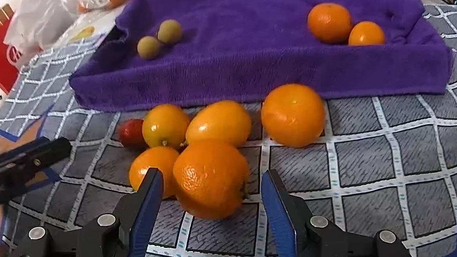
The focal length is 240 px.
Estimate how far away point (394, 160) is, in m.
0.12
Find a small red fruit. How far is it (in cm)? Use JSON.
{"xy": [129, 131], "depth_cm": 16.7}
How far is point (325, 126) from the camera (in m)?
0.15
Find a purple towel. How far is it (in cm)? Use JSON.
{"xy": [247, 41], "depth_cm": 22.1}
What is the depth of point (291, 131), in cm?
13.2
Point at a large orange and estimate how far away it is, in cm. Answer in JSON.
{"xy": [293, 110], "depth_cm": 13.2}
